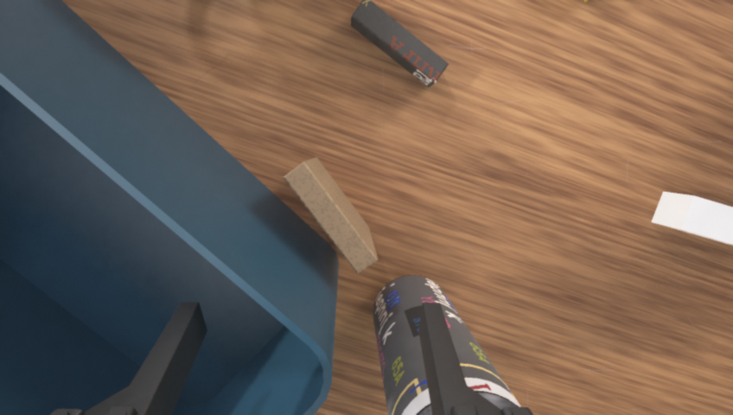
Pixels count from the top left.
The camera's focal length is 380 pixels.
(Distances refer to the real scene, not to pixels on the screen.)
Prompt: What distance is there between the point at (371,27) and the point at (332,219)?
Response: About 5 inches.

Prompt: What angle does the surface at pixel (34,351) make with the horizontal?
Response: About 90°.

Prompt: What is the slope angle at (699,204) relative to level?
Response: About 0°.

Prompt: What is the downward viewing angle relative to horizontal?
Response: About 81°.

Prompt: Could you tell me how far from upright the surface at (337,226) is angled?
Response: About 90°.

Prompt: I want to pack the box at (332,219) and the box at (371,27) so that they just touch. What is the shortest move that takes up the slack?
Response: About 3 inches.

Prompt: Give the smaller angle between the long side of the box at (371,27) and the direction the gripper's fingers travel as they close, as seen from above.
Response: About 36°.

